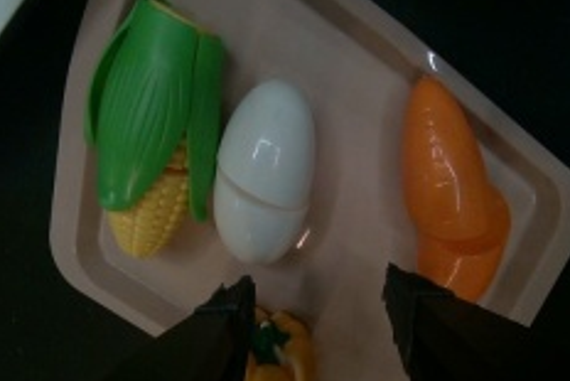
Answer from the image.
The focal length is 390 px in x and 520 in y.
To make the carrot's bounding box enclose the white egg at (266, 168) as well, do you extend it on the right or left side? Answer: Left
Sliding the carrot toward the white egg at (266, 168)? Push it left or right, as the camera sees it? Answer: Left
